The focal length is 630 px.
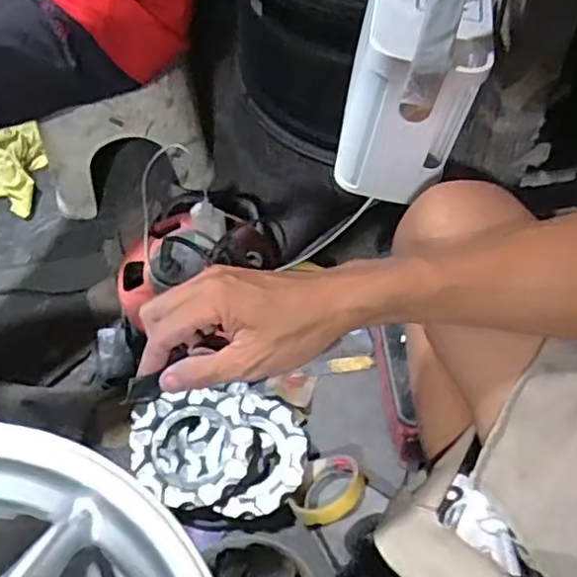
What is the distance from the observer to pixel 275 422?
30.18 inches

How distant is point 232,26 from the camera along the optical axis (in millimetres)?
1009

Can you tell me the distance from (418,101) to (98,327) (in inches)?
21.55

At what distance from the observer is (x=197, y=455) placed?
2.456ft

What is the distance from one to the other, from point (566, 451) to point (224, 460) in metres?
0.407

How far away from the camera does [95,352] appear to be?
0.832 m

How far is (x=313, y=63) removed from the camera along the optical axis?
88.8 cm

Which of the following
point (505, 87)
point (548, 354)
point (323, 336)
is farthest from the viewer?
point (505, 87)

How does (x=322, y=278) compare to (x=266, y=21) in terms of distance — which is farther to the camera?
(x=266, y=21)

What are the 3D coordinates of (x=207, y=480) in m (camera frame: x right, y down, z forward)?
(-0.091, 0.217, 0.728)

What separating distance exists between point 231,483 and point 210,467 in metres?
0.038

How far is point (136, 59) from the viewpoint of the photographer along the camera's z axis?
0.696m

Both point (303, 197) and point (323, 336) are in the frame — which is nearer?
point (323, 336)

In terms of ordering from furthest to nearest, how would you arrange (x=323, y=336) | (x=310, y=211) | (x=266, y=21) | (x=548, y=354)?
(x=310, y=211) → (x=266, y=21) → (x=548, y=354) → (x=323, y=336)

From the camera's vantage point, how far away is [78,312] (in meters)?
0.870

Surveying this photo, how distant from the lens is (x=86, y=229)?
957 mm

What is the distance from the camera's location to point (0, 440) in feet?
1.539

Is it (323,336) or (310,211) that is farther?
(310,211)

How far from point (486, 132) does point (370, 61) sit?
166 mm

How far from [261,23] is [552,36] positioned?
497 mm

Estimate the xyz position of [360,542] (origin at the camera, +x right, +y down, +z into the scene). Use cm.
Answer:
(7.4, 26.3, 67.1)

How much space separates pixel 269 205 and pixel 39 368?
404 millimetres

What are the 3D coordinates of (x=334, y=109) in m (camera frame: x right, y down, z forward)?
(0.070, -0.274, 0.958)
